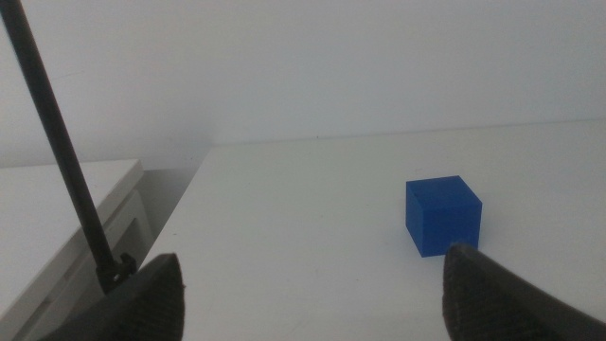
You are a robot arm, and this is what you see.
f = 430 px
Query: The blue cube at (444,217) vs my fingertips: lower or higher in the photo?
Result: higher
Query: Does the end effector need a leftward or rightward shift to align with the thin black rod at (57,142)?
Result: left
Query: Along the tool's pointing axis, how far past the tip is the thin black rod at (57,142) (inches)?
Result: 12.0 in
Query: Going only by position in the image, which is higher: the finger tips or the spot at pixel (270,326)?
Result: the finger tips
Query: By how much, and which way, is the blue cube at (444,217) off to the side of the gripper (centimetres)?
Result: right by 11.7 cm
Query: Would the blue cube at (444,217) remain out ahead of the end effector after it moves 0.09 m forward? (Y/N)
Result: Y
